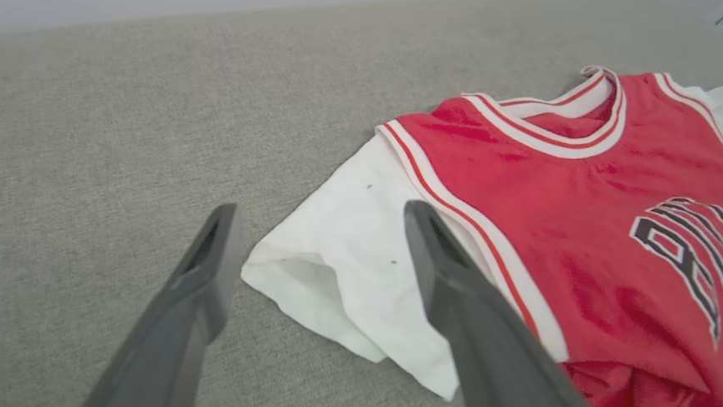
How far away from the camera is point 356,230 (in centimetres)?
23.5

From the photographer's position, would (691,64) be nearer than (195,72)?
No

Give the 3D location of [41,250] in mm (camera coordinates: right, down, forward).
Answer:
(-162, 25, 197)

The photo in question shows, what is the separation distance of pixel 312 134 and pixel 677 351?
223 millimetres

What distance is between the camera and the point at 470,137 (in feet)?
0.963

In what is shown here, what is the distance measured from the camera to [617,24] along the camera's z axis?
500mm

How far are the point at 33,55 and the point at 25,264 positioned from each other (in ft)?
0.548

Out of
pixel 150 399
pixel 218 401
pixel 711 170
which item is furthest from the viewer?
pixel 711 170

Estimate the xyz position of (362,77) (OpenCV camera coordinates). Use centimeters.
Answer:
(0.0, -9.9, 31.8)

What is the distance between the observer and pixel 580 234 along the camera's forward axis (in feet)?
0.828

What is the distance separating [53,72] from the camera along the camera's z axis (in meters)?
0.258

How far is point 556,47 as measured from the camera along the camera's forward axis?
1.382 feet

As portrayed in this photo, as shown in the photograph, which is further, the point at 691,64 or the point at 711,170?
the point at 691,64

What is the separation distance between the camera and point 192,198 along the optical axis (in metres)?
0.230

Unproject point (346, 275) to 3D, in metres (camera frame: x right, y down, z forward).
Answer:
(-0.009, 0.036, 0.215)

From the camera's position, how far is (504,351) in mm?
71

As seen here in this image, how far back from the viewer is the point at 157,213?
221 mm

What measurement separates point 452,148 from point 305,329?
151 mm

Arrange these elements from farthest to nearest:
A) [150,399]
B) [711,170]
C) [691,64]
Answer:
1. [691,64]
2. [711,170]
3. [150,399]

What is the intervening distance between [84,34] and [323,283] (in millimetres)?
262

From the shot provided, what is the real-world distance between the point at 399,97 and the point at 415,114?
0.024 meters

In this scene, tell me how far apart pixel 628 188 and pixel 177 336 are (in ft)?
1.061
